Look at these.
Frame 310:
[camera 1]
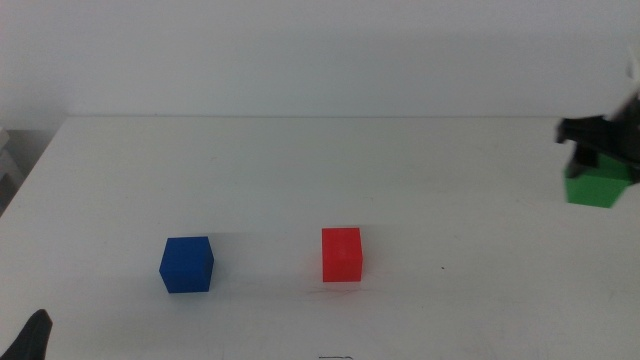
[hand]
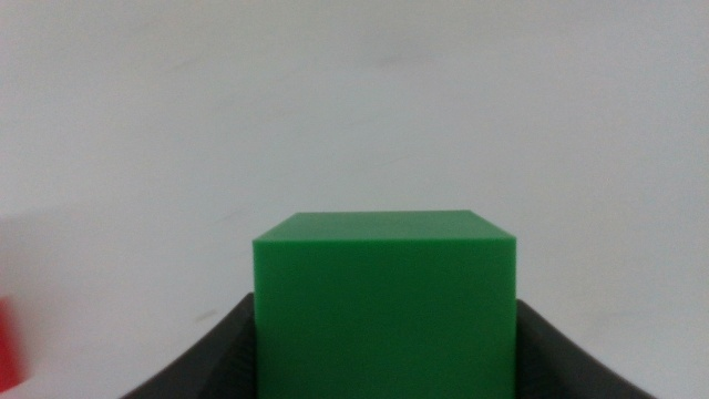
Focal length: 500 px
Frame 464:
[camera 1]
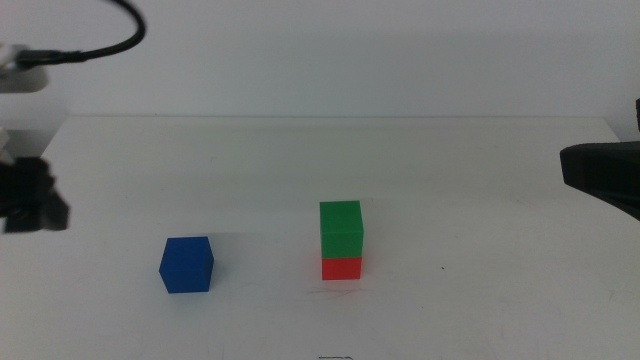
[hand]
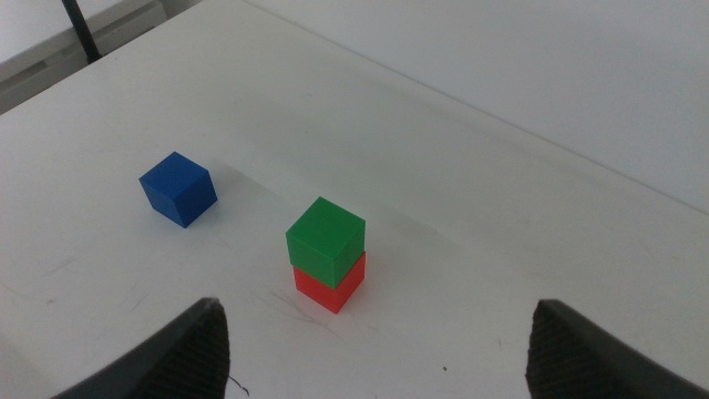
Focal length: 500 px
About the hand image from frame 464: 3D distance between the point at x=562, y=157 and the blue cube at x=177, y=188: 46.1 cm
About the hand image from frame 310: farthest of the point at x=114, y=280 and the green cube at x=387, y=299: The point at x=114, y=280
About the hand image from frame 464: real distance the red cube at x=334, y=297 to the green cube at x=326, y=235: 7.2 cm
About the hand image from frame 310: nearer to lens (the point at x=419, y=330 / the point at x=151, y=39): The point at x=419, y=330
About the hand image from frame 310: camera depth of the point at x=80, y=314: 28.1 cm
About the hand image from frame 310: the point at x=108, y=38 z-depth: 28.6 cm
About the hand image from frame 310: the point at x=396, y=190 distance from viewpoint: 27.5 cm
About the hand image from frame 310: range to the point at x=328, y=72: 27.9 cm
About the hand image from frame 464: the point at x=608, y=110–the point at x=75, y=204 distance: 61.2 cm
